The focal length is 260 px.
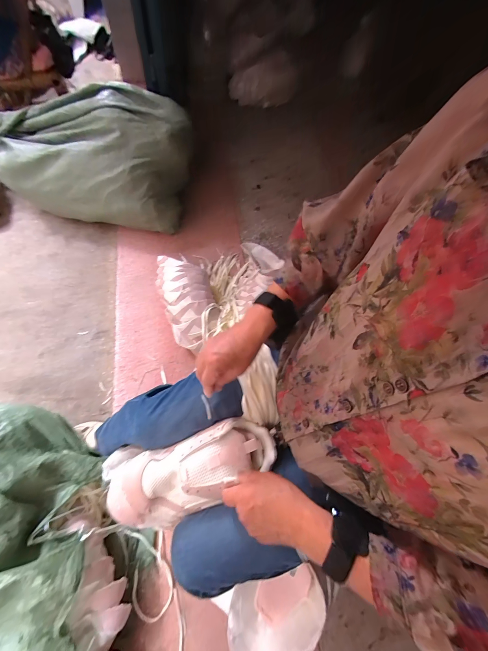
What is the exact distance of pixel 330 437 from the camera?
1.046 feet

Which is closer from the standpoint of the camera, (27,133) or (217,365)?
(217,365)

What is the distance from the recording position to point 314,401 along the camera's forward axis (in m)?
0.34

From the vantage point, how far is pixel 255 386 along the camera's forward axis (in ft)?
1.42

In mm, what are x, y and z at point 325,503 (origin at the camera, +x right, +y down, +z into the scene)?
(98, 215, 316)

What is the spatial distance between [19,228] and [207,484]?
1311mm

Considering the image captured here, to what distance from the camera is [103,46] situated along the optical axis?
1.72 m

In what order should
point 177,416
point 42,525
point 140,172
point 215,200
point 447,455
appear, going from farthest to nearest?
1. point 215,200
2. point 140,172
3. point 42,525
4. point 177,416
5. point 447,455

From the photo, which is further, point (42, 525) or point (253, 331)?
point (42, 525)

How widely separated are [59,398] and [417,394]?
3.194 ft

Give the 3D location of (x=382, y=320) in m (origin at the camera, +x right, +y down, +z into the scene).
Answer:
(0.118, -0.004, 0.223)

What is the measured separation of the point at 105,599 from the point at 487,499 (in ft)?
2.46

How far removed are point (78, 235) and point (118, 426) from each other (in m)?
0.92

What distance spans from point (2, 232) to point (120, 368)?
81.7cm

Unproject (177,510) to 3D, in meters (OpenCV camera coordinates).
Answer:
(-0.099, 0.275, 0.391)

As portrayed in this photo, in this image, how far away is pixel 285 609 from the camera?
0.48m

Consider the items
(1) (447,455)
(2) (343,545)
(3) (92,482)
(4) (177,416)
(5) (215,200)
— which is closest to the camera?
(1) (447,455)

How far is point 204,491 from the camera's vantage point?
1.243 ft

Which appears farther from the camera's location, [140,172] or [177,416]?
[140,172]

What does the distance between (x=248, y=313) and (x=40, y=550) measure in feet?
2.23

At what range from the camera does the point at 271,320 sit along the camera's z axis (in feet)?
1.18

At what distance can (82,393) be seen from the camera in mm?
851

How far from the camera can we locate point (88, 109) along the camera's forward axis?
2.921 ft
